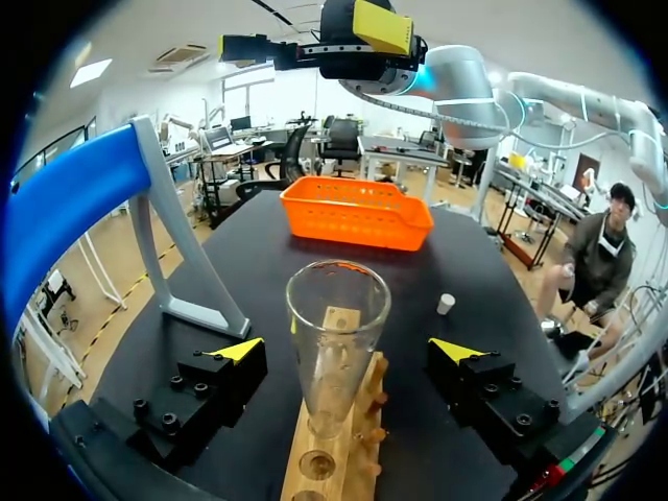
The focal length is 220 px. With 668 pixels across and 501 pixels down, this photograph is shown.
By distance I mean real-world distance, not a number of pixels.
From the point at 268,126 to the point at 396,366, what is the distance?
5.572 meters

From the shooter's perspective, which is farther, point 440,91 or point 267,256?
point 267,256

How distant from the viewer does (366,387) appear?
198mm

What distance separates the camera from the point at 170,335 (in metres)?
0.231

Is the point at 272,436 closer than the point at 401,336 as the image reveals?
Yes

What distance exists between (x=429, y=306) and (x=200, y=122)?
3.409m

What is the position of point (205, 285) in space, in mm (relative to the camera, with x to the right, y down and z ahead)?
(-148, 26, 201)

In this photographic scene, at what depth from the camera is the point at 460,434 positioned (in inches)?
6.22

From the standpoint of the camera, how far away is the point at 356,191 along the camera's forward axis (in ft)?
1.658

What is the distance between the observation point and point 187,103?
3.153m

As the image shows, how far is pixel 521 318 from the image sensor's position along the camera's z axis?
0.289 m

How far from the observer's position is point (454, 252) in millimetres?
442

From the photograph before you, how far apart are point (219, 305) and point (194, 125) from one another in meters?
2.703

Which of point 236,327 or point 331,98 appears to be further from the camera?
point 331,98

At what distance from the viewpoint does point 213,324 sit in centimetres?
24.5

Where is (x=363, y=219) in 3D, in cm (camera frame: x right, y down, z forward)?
(3.3, -7.4, 39.1)

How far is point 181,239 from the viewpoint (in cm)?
16.8

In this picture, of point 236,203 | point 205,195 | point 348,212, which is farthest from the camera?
point 236,203

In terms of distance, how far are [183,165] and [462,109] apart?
16.537 ft

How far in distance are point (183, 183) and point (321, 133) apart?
318.7 cm

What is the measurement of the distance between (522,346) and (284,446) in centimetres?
35.0

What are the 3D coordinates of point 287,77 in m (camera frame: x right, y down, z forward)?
(-1.350, -4.298, 3.737)

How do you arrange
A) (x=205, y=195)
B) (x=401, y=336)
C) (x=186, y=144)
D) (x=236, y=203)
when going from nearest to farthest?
(x=401, y=336), (x=205, y=195), (x=236, y=203), (x=186, y=144)
